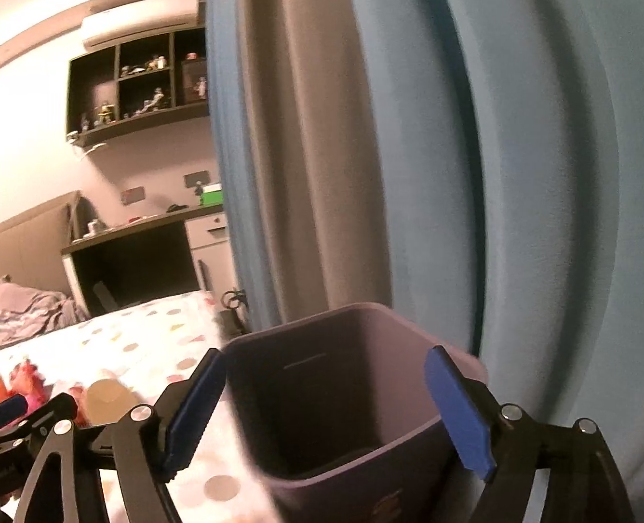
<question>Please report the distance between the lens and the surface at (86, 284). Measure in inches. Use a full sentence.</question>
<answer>The depth of the surface at (86, 284) is 49.2 inches.</answer>
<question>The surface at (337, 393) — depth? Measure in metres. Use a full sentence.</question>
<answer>Measured from the camera, the surface at (337, 393) is 0.430 metres away.</answer>
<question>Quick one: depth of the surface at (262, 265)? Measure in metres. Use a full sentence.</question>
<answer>From where the picture was taken, the surface at (262, 265) is about 0.644 metres away.</answer>
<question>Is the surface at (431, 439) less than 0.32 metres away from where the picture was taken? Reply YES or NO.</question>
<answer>YES</answer>
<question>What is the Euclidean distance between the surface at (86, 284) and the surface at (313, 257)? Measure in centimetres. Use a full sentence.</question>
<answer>Between the surface at (86, 284) and the surface at (313, 257), the distance is 147.8 centimetres.</answer>
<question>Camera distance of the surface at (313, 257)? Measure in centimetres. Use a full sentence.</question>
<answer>The distance from the camera to the surface at (313, 257) is 50.2 centimetres.</answer>
